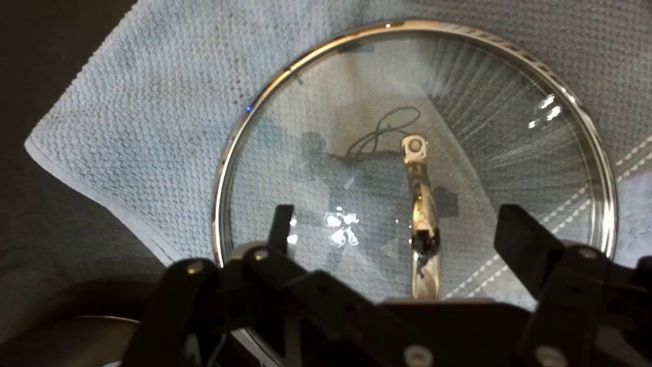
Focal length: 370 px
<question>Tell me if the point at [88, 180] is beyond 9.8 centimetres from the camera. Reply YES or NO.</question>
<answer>YES</answer>
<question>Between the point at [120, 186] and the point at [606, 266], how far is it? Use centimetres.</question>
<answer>roughly 25.5 centimetres</answer>
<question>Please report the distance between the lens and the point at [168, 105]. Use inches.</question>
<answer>roughly 9.2 inches</answer>
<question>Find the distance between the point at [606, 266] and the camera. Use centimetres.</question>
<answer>roughly 11.0 centimetres</answer>
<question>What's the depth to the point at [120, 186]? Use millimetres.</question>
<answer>roughly 243 millimetres</answer>
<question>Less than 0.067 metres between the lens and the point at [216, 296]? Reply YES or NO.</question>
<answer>NO</answer>
